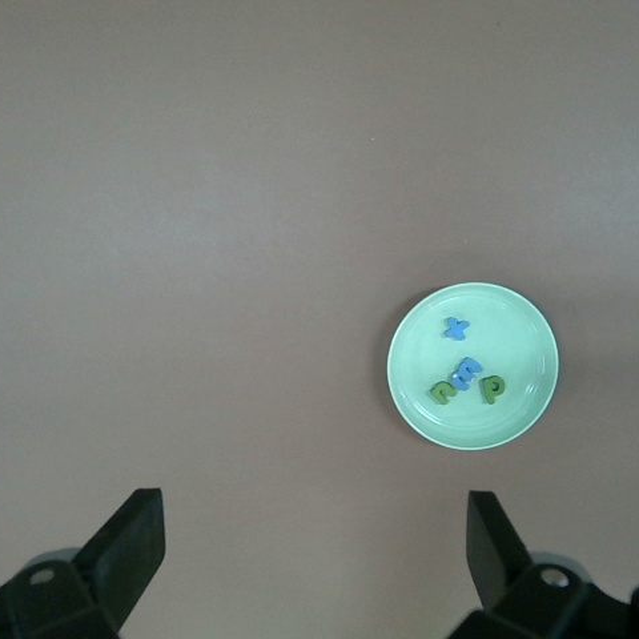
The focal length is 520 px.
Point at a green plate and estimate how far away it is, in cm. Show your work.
Position in the image: (517, 334)
Edges: (395, 405), (550, 327)
Size in the image = √((550 − 395)² + (405 − 327)²) = 174 px
Actual size ≈ 20.1 cm
Depth = focal length × actual size / size in the image = 520 × 20.1 / 174 = 60.1 cm
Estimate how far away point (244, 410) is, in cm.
64.3
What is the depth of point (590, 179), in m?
0.599
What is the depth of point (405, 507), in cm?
65.5
